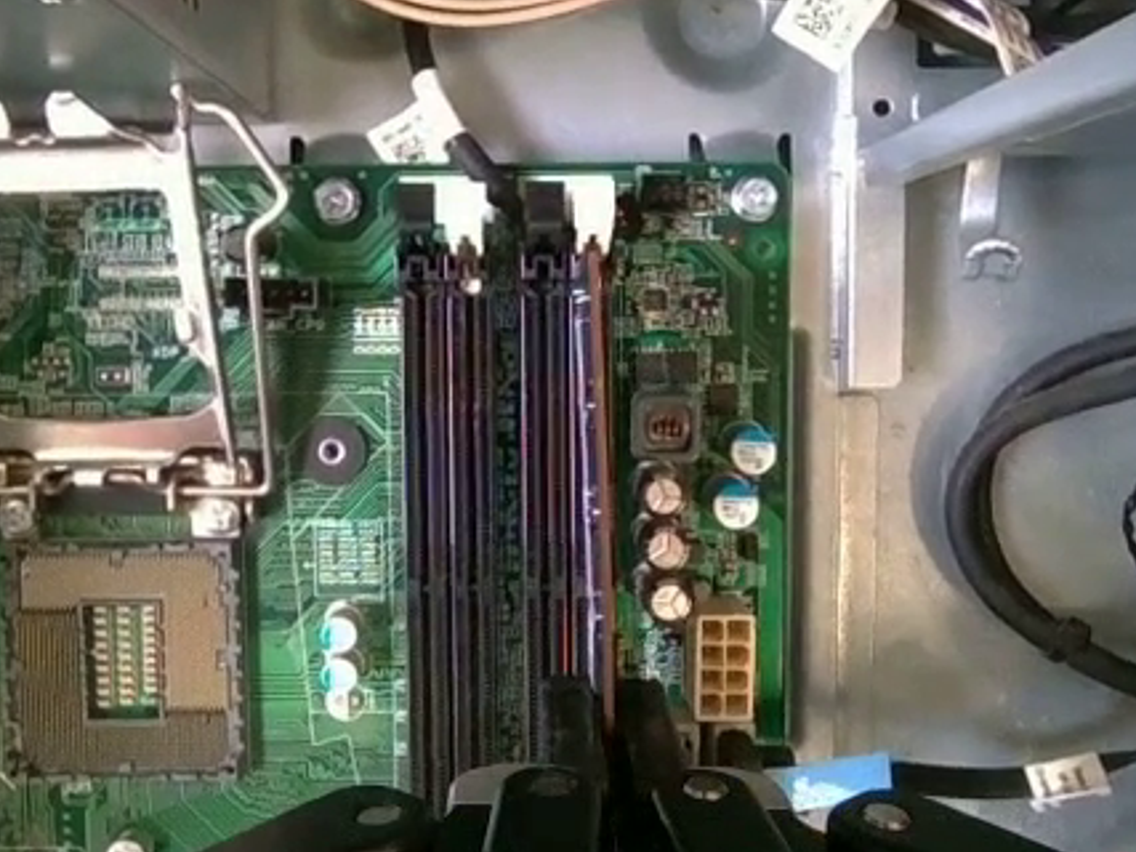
Going straight from the bare socket at pixel (137,653) to the large green motherboard at pixel (323,616) covers 33 millimeters.
The real-world width of the bare socket is close to 40 millimeters.
The camera sees the large green motherboard at a depth of 185 millimeters.
The camera is separated from the bare socket by 185 millimeters.
